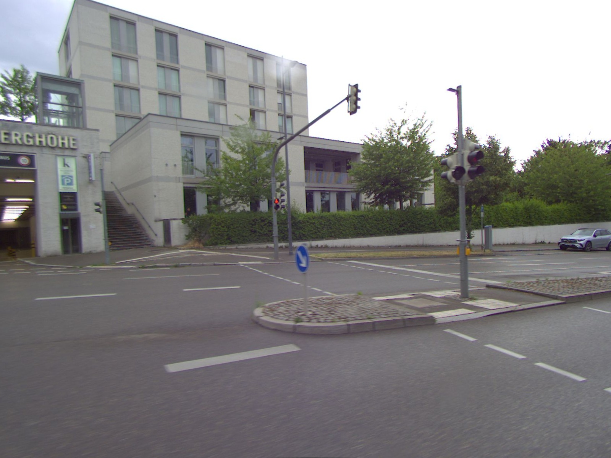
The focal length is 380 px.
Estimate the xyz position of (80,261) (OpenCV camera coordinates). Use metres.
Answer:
(-10.21, 1.40, 17.27)

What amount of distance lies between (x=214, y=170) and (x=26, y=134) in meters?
9.99

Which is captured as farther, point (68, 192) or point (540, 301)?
point (68, 192)

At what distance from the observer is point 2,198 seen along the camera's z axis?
29.1 m

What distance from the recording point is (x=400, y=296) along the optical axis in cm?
740

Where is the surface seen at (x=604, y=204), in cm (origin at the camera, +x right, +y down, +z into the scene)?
(3203, -251, 3952)

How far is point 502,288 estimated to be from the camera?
831 cm

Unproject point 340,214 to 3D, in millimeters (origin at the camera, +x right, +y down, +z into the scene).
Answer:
(2482, -996, 26483)

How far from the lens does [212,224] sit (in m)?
22.8

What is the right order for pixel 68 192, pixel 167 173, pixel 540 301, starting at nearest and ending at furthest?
pixel 540 301 → pixel 68 192 → pixel 167 173

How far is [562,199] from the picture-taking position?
36.8m

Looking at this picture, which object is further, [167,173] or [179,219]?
[167,173]

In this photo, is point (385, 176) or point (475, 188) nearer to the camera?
point (475, 188)

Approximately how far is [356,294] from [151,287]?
4.95m

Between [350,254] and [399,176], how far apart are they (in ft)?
36.5

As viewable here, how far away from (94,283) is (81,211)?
15280mm

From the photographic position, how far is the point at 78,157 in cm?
2248

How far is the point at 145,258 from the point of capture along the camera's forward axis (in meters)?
17.5

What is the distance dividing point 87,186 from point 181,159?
6184mm

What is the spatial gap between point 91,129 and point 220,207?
28.7 feet

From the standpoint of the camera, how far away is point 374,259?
16737mm

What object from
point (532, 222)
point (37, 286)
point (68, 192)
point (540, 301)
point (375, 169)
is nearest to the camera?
point (540, 301)

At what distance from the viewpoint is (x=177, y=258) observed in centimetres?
1656
